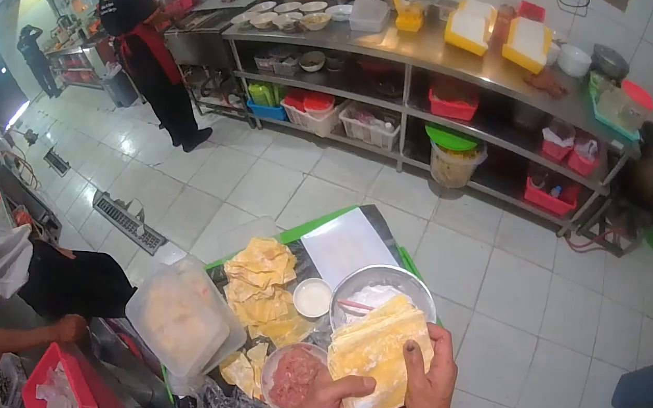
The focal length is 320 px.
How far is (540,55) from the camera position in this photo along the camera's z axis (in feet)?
3.770

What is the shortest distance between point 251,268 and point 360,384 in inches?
19.23

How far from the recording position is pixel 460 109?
1.422 m

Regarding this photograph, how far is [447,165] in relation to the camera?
60.29 inches

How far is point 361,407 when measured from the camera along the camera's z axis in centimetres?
31.4

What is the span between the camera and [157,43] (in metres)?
1.726

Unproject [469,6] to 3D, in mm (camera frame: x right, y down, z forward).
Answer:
(703, -1055, 1307)

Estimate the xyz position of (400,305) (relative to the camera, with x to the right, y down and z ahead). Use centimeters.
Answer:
(8.9, 12.1, 36.4)

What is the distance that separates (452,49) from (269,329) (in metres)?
1.426

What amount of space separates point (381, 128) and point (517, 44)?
0.902 m

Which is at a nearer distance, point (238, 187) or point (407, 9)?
point (407, 9)

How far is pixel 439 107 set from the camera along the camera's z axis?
1.442 m

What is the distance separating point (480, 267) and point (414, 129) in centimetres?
84.3

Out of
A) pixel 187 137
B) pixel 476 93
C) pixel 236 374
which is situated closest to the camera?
pixel 236 374

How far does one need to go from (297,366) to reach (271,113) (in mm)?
1861

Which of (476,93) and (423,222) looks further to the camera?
(423,222)

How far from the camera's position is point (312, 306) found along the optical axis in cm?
70.2

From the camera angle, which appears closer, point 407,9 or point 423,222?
point 407,9

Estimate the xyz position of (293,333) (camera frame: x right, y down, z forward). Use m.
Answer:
(-0.082, 0.304, 0.709)

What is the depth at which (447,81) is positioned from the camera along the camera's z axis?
1.361m

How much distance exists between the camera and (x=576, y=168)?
3.980ft

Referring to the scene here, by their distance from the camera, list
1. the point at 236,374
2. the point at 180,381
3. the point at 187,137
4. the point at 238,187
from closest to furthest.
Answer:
1. the point at 180,381
2. the point at 236,374
3. the point at 238,187
4. the point at 187,137

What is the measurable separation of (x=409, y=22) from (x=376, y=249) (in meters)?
1.253
